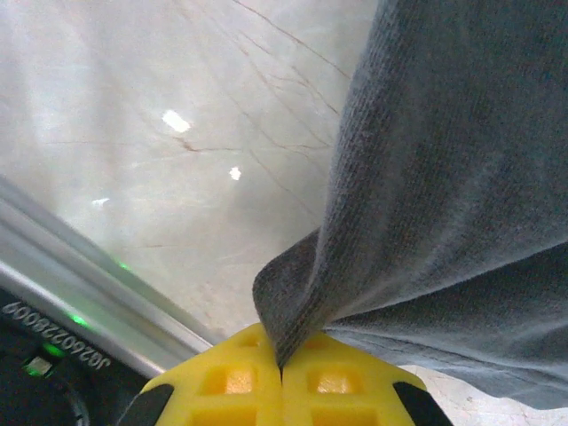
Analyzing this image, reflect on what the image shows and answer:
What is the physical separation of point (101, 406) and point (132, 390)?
0.061 ft

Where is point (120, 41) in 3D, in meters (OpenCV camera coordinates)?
(-0.045, -0.049, 0.098)

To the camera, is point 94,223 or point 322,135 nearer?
point 322,135

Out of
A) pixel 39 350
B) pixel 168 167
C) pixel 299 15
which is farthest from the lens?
pixel 39 350

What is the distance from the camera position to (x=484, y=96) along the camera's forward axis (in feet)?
0.310

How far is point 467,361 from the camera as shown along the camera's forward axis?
0.129 m

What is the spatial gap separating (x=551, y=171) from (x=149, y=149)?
120mm

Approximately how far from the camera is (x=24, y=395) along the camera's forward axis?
0.130 m

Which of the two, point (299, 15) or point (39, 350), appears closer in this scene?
point (299, 15)

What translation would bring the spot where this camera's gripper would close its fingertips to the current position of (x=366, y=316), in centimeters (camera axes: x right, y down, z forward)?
(2.8, -0.2, 1.9)

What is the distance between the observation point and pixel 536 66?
0.091 metres

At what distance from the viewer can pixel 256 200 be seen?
4.54 inches

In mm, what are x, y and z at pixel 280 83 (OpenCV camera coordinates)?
(1, -37, 99)

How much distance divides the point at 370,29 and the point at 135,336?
15.5cm

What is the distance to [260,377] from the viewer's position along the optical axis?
0.066 metres

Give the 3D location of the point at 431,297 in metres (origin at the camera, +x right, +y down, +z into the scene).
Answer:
(0.050, 0.028, 0.114)

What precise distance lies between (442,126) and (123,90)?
93 mm

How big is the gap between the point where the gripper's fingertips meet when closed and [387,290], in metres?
0.036

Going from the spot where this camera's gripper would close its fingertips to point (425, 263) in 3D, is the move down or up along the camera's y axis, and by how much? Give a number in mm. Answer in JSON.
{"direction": "up", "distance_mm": 20}

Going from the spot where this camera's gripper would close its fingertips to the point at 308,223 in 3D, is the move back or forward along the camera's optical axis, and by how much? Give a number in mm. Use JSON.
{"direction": "forward", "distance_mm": 25}

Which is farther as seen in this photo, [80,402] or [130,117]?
[80,402]

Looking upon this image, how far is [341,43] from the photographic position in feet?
0.306

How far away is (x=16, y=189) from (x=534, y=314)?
18.1 cm

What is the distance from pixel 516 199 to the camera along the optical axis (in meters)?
0.101

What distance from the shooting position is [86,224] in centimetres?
12.5

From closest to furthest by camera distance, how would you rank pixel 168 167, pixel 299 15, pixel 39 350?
pixel 299 15, pixel 168 167, pixel 39 350

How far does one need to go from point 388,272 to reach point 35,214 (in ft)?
0.409
